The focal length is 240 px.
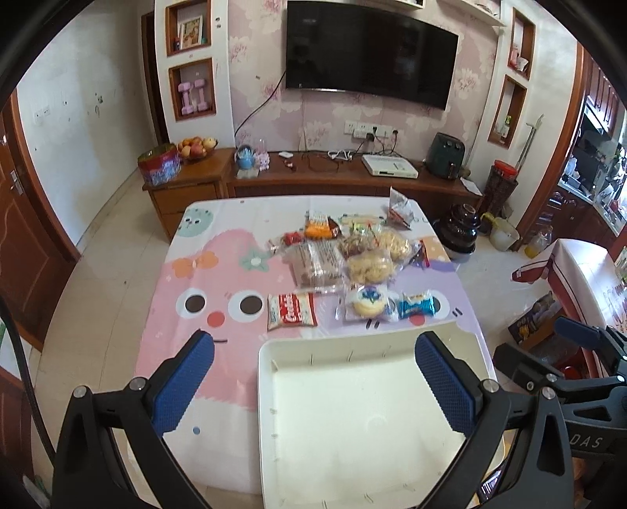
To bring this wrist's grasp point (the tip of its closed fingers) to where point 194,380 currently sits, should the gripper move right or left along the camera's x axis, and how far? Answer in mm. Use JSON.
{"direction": "left", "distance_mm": 50}

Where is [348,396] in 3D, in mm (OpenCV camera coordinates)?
(56, 196, 322)

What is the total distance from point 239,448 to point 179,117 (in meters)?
1.66

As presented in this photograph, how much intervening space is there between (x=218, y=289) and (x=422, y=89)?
5.444ft

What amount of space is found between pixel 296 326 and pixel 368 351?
0.13 meters

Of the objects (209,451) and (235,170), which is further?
(235,170)

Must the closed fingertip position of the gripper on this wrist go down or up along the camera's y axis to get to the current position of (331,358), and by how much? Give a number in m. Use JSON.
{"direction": "down", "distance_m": 0.106}

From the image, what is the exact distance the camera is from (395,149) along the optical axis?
155.8 cm

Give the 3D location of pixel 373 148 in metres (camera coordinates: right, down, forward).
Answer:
(0.439, -0.837, 1.536)

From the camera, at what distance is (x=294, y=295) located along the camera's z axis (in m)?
0.43

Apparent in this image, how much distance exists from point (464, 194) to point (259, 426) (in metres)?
1.75

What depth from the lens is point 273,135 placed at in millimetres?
1443

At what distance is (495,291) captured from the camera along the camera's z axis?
1282mm

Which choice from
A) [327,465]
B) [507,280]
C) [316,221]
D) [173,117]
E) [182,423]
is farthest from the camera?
[507,280]

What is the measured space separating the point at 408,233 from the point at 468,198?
1.26m

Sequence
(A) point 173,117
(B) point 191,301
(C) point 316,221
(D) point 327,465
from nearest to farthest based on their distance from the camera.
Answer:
(D) point 327,465
(B) point 191,301
(C) point 316,221
(A) point 173,117

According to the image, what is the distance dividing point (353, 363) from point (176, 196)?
1.26m

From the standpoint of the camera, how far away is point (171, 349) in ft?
1.16

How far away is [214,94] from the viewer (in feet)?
3.54

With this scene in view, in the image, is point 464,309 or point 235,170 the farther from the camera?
point 235,170

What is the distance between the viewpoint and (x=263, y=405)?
9.89 inches

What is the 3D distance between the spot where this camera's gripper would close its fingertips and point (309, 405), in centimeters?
24.9

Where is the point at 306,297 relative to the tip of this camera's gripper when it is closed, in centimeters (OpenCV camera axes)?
(-0.9, 2.3, 30.5)

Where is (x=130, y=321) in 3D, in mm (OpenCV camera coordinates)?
(-1023, 316, 1053)

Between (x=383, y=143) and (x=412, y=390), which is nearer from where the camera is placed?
(x=412, y=390)

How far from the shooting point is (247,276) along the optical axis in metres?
0.47

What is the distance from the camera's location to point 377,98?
4.135 ft
